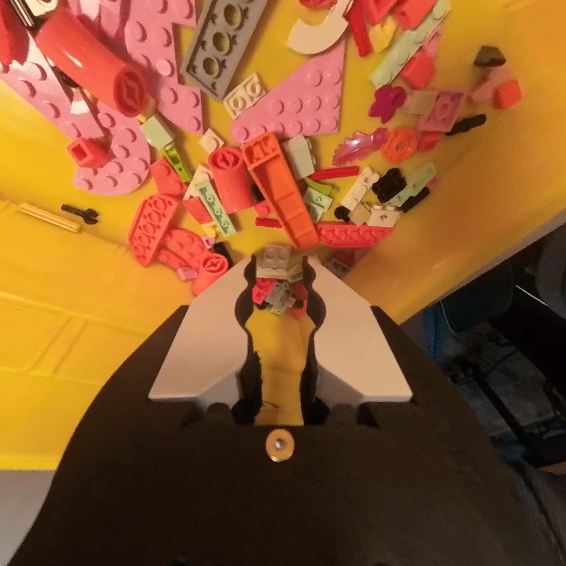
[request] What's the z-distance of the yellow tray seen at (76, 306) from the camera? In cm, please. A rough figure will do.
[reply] About 11 centimeters.
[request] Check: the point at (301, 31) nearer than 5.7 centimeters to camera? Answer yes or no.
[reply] No.
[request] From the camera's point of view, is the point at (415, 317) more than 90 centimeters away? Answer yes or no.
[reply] Yes.
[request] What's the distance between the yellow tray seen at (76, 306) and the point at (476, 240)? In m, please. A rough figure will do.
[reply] About 0.18 meters.
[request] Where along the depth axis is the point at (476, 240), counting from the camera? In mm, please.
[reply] About 108 millimeters.
